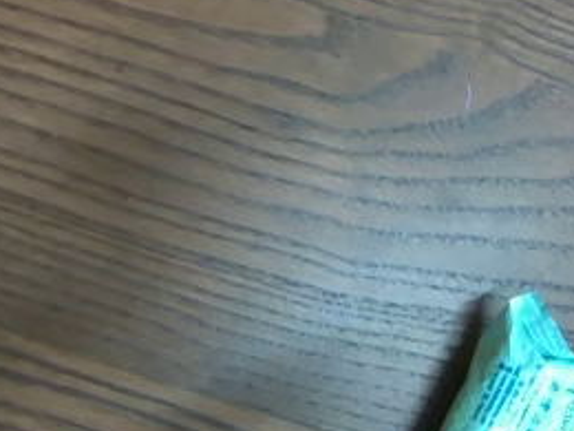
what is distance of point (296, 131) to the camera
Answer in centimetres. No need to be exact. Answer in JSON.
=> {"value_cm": 22}
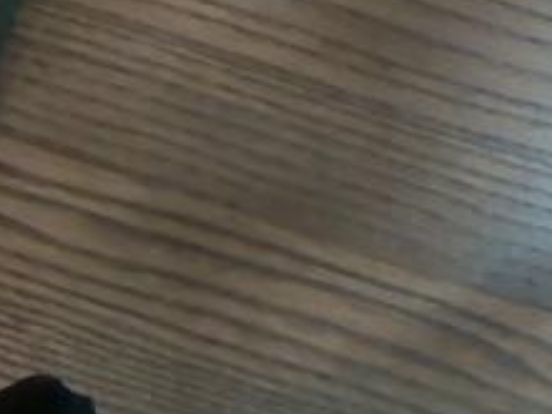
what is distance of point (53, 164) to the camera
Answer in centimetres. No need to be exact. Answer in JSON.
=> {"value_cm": 24}
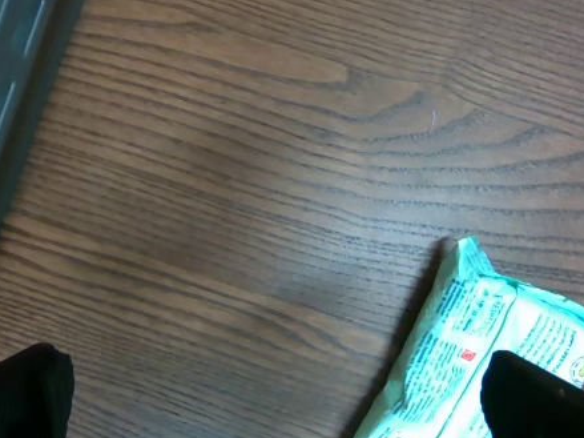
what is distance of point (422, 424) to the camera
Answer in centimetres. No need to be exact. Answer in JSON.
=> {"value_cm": 19}
